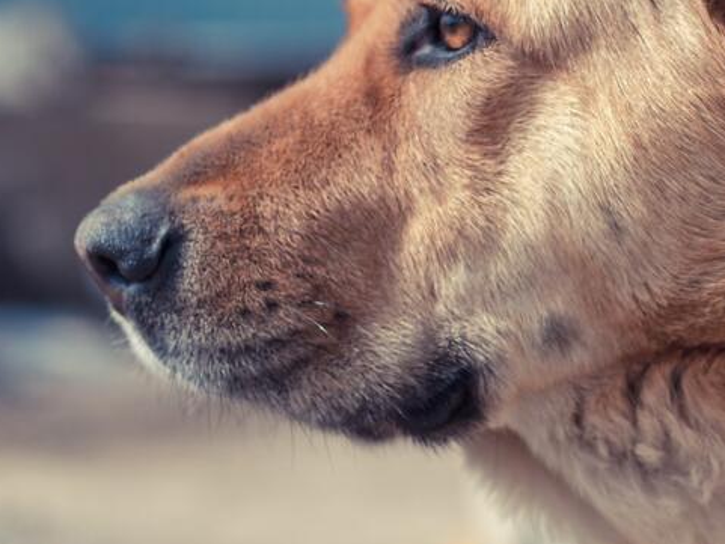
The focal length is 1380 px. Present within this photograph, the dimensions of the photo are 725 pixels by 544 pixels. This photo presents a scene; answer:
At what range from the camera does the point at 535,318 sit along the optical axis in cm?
173

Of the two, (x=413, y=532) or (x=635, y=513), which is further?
(x=413, y=532)

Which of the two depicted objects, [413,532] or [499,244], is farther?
[413,532]

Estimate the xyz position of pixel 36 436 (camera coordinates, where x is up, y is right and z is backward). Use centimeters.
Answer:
(-86, -168, -744)

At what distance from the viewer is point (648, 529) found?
178 cm

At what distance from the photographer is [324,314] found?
1799mm

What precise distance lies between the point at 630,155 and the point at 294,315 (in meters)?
0.48

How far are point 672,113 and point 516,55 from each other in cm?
23

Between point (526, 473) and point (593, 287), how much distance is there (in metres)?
0.34

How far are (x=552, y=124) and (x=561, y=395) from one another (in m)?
0.35

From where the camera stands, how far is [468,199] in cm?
177

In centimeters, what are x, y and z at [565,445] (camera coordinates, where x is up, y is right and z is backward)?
(-23, 27, -180)

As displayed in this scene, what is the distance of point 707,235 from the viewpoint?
164cm

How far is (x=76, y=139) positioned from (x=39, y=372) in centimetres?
254

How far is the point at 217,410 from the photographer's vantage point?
2114 mm

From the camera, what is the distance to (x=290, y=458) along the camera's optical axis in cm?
709

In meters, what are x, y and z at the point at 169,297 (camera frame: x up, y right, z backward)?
(-0.03, -0.24, -1.80)

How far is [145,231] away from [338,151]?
271 mm

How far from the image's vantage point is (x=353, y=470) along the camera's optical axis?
7.11 metres

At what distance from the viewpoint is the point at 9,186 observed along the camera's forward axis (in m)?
10.3
